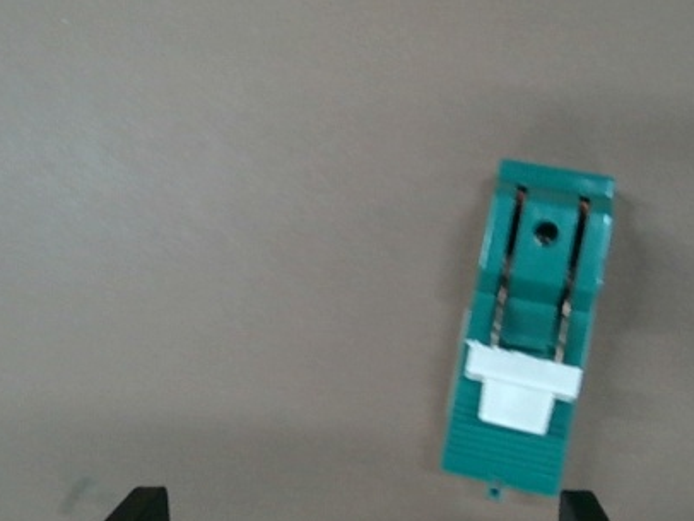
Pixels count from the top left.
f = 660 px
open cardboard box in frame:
False
depth to the spot at (9, 337):
31.6 cm
switch pixel:
(535, 330)
